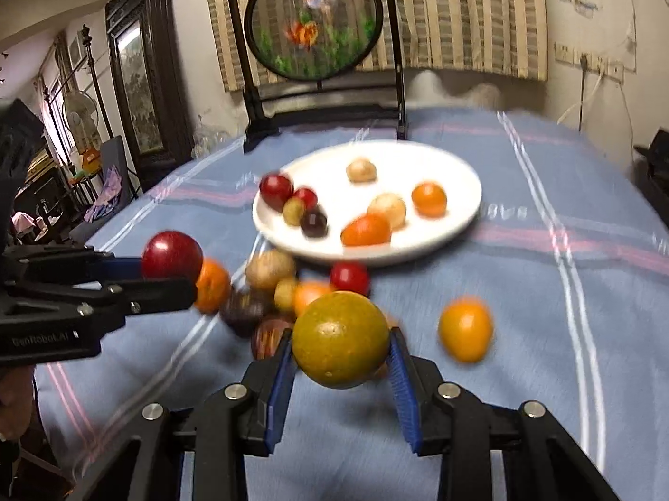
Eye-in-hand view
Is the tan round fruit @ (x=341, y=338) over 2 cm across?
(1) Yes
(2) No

1

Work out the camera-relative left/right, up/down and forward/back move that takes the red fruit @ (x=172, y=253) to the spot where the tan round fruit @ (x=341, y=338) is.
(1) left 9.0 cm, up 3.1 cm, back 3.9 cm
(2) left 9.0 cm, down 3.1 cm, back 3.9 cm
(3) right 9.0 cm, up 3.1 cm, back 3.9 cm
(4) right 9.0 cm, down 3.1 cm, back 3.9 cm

4

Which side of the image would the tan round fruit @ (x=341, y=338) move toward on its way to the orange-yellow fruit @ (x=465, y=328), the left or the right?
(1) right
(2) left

1

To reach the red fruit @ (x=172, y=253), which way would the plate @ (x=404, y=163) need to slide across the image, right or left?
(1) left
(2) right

1

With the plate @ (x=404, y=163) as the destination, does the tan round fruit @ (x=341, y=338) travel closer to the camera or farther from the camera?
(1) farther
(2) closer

1

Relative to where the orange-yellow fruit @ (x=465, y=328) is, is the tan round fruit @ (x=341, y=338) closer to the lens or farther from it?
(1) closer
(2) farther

1

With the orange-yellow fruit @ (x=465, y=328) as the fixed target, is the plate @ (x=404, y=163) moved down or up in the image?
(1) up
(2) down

2

